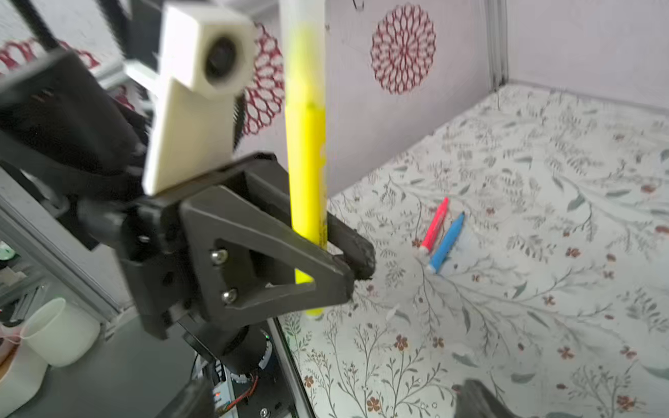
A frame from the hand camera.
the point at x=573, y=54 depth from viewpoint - 68.8 cm
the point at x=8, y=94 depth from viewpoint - 16.1 cm
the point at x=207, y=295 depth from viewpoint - 16.6 cm
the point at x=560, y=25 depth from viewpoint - 68.2 cm
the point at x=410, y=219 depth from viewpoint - 59.6 cm
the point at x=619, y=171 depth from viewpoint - 51.2 cm
